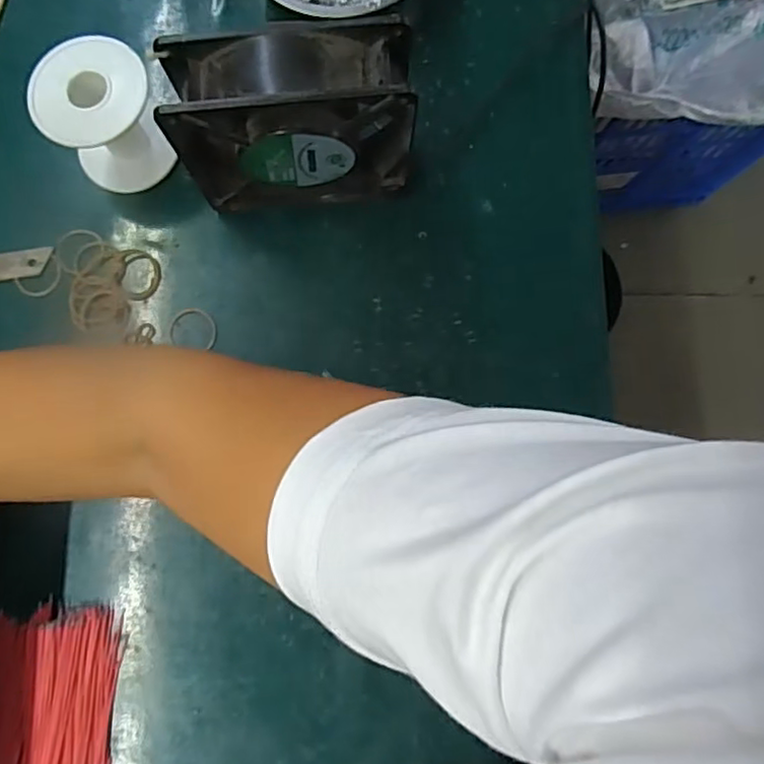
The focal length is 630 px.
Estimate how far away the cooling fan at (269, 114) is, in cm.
33.5
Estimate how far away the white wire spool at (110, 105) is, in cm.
37.3
